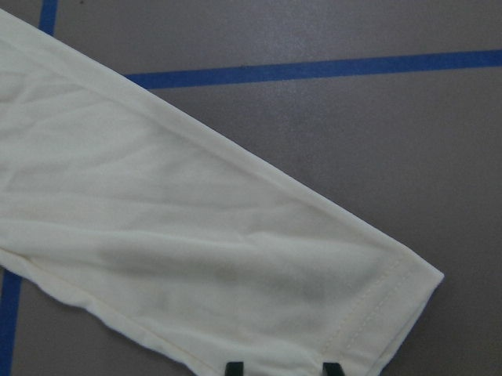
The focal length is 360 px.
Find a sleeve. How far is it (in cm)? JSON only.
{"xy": [143, 219], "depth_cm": 18.4}
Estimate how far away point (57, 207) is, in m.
0.189
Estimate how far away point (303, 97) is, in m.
0.196
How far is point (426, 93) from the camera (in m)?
0.193
